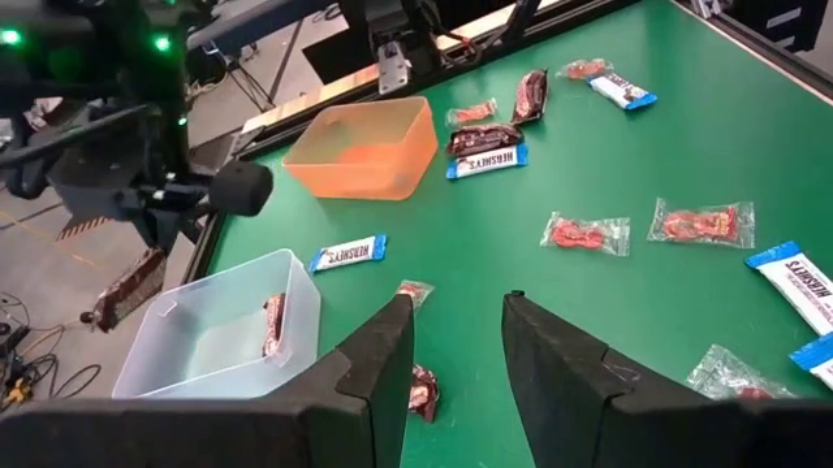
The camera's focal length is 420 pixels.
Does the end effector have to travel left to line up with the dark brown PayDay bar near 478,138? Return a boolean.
false
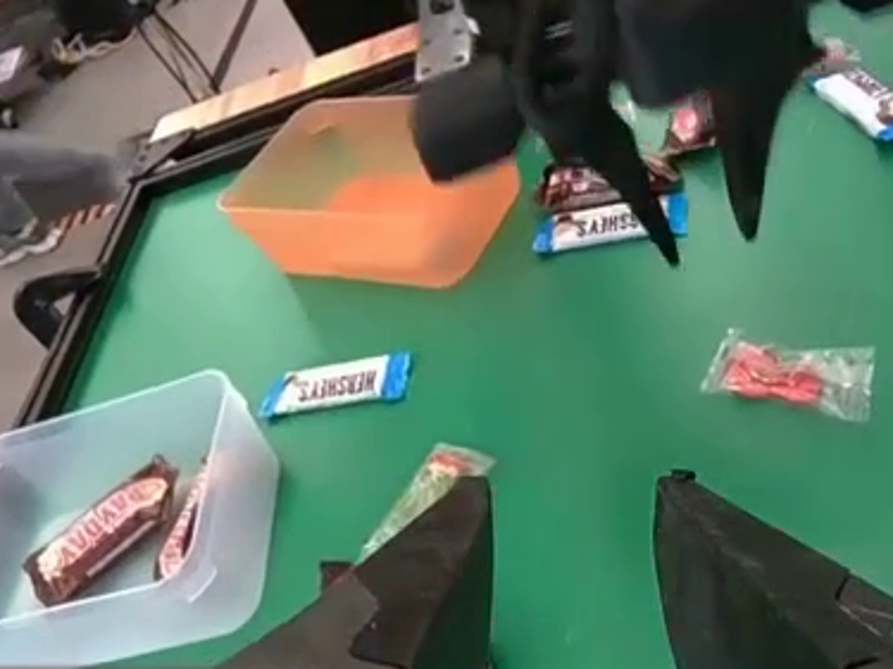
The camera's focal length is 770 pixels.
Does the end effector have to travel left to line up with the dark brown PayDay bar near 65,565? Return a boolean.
true
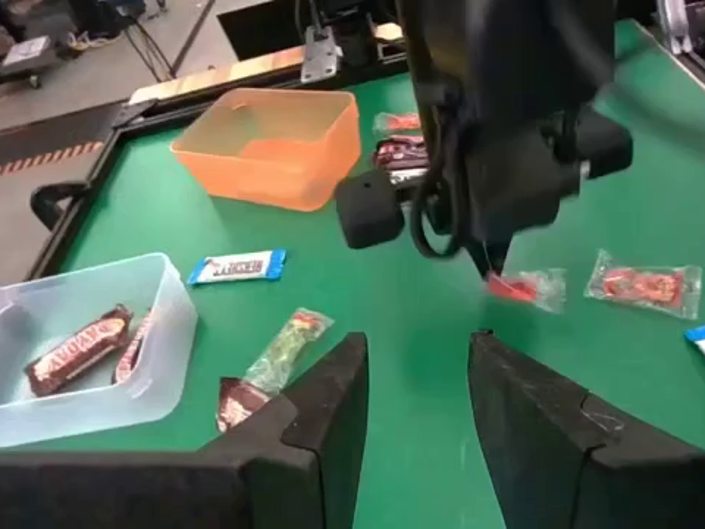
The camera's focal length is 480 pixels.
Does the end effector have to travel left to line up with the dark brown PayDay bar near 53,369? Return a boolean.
true
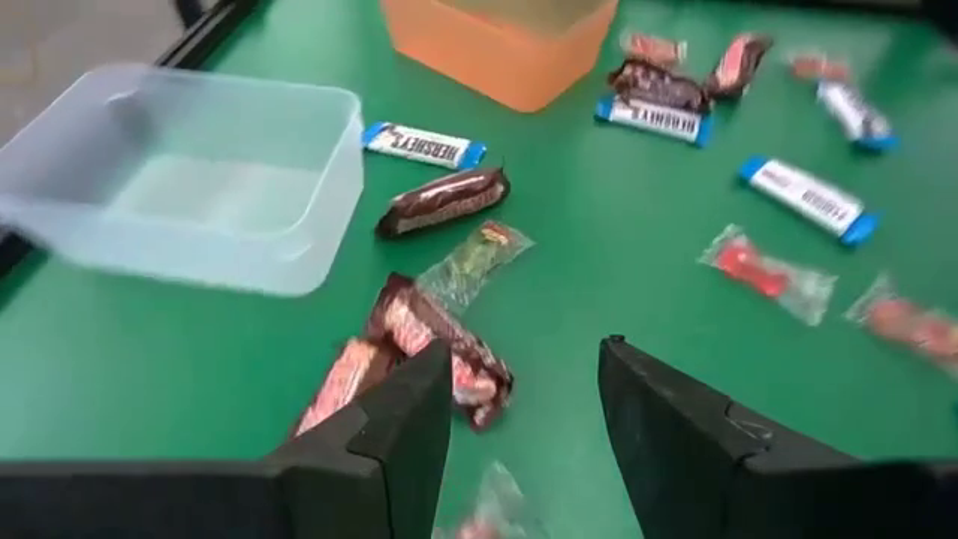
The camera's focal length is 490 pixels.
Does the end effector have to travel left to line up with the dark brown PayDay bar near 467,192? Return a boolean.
true
